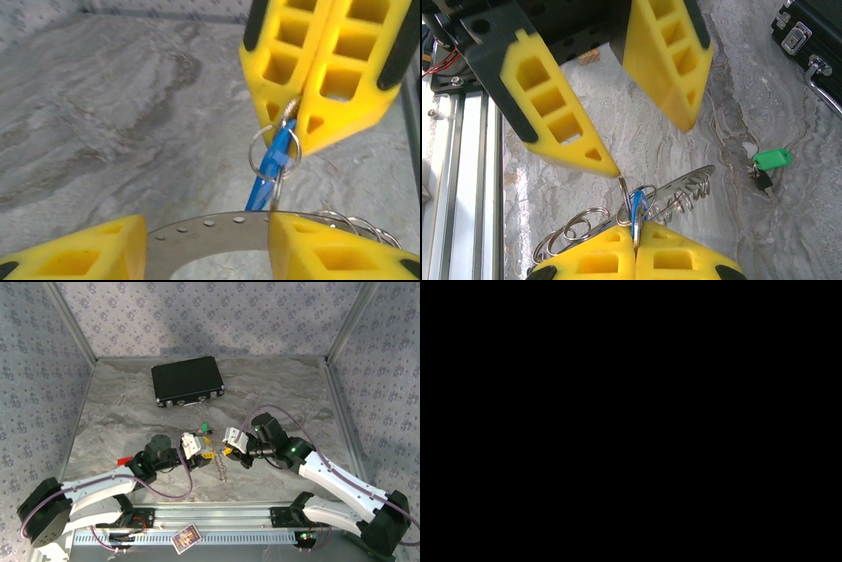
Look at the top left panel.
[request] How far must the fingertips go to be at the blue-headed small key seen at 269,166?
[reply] My estimate: 1.1in.
